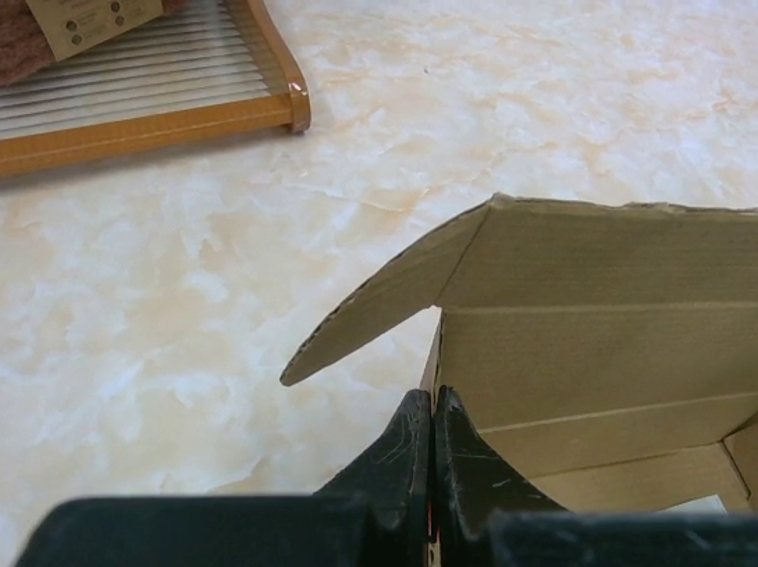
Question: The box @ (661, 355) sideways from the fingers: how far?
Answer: 7.4 cm right

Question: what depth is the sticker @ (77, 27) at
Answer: 31.2 cm

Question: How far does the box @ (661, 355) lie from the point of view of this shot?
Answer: 17.7 cm

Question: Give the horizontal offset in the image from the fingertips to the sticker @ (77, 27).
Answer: 20.9 cm left

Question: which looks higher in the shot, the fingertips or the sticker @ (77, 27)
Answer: the sticker @ (77, 27)

